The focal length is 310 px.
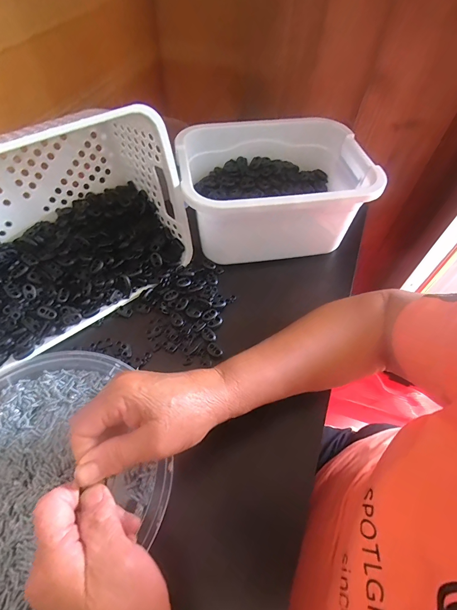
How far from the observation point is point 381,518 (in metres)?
0.222

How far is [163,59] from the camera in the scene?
2.480 feet

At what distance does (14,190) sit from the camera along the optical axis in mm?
365

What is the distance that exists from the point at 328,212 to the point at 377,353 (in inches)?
7.06

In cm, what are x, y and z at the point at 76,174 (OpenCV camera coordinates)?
(-19.3, -16.6, 39.6)

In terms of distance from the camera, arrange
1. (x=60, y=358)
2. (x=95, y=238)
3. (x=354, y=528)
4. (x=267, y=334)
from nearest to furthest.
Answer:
(x=354, y=528) → (x=60, y=358) → (x=95, y=238) → (x=267, y=334)

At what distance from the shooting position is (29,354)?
1.183ft

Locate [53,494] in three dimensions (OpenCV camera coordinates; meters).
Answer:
(-0.116, 0.126, 0.207)

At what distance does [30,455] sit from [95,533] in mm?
150

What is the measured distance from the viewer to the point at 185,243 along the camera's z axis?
42.8 centimetres

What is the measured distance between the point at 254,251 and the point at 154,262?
13.8cm

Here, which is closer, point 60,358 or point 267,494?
point 60,358

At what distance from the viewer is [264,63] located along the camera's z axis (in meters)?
0.565

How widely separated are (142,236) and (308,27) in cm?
40.2

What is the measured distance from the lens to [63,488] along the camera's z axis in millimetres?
214

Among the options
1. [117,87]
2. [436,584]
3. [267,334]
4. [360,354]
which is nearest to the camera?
[436,584]

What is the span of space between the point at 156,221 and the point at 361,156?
0.294 m

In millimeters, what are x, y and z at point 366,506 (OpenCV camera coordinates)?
(104, 151, 233)

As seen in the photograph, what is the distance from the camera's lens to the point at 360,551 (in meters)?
0.224

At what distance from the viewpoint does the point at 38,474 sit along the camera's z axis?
29.0 centimetres

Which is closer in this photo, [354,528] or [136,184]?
[354,528]

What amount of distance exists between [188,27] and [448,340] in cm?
78.3

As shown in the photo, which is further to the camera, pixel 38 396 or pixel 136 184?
pixel 136 184
